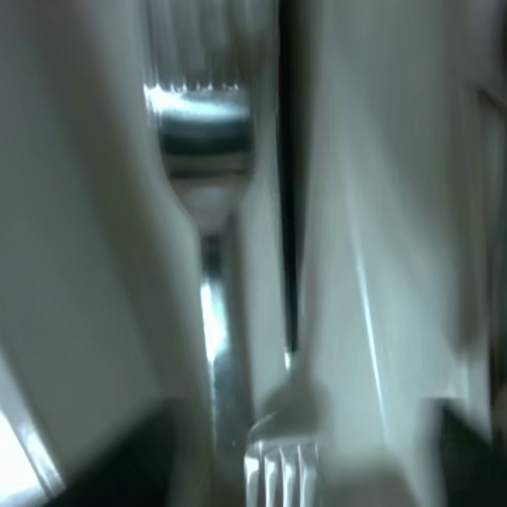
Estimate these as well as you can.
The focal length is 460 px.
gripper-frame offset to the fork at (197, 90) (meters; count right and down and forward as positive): -0.026, -0.060, 0.049
